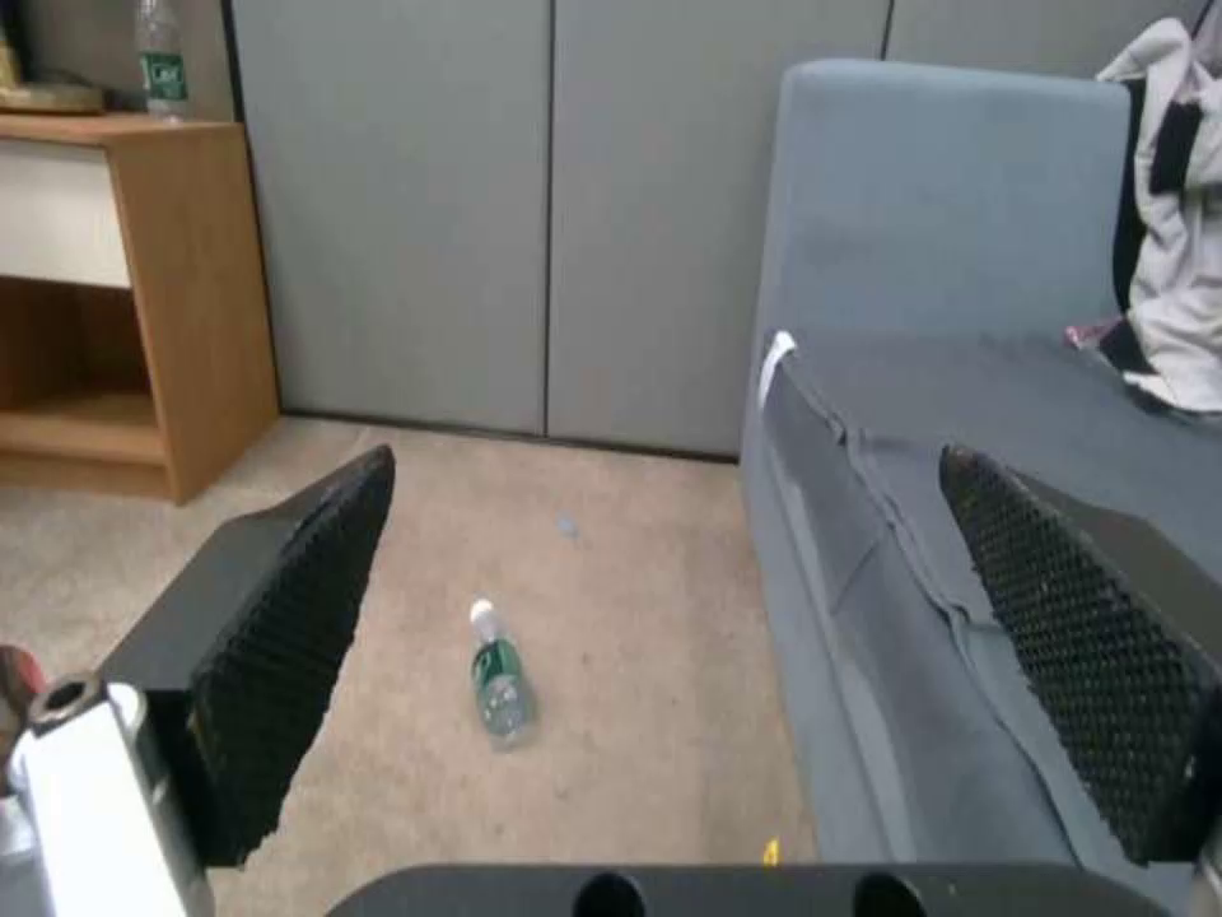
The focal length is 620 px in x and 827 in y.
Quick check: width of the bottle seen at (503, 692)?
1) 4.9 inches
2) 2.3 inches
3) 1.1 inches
2

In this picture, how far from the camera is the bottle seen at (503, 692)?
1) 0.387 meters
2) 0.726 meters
2

